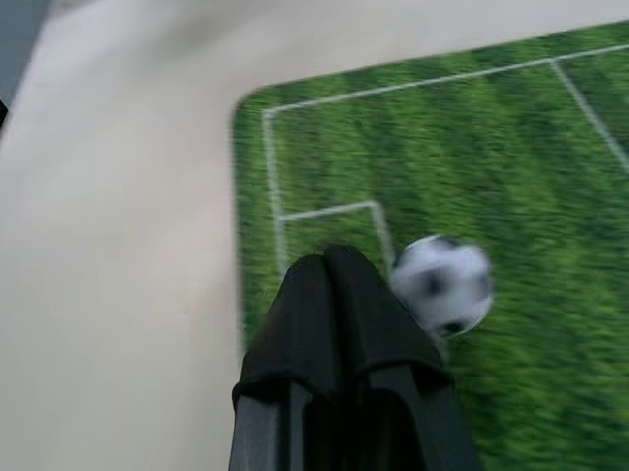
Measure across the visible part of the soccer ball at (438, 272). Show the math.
Real size ~ 2.2 cm
Edge pixels: (416, 242), (476, 323)
Size in the image = sqrt((476 - 416)**2 + (323 - 242)**2) = 101 px
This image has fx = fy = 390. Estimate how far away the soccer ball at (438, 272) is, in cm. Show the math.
Distance = focal length * real size / size in the image = 390 * 2.2 / 101 = 8.5 cm
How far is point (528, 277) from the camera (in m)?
0.102
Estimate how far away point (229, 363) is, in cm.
10.0
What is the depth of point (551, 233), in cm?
10.7
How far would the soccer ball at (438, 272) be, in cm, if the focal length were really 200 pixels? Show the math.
Distance = focal length * real size / size in the image = 200 * 2.2 / 101 = 4.4 cm
